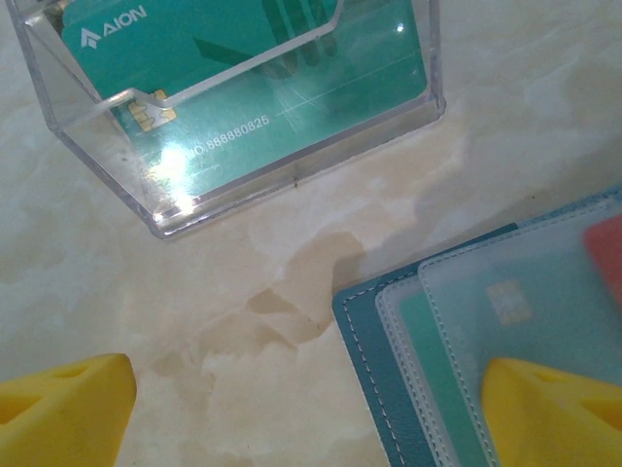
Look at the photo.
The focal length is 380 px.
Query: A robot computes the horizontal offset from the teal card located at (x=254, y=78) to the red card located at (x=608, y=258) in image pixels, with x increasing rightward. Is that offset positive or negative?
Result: positive
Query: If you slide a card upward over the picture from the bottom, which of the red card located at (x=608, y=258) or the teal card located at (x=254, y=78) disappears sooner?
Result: the red card
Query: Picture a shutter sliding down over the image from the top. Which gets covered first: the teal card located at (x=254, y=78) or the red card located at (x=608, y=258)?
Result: the teal card
